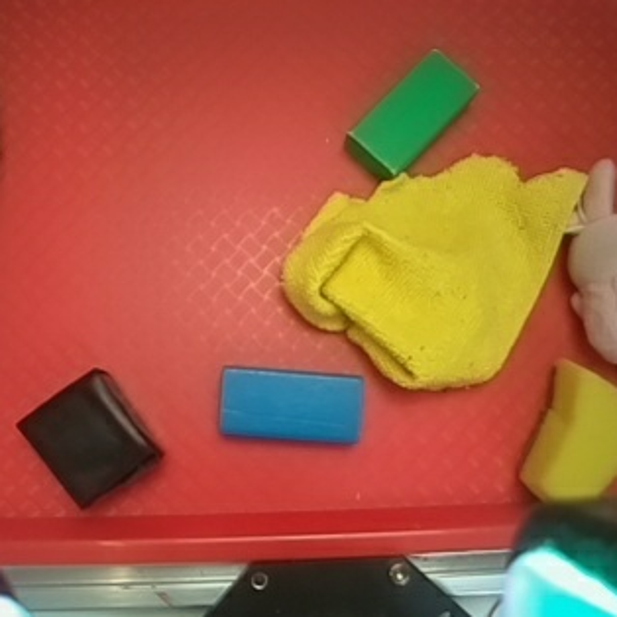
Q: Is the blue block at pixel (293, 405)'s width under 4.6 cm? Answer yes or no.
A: Yes
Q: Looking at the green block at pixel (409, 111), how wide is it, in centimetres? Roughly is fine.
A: Roughly 3 cm
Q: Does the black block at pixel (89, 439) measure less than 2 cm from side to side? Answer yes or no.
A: No
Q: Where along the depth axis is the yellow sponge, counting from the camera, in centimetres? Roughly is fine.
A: Roughly 29 cm
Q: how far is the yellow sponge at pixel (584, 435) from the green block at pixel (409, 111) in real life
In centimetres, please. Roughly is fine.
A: Roughly 17 cm
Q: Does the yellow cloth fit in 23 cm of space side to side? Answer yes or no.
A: Yes
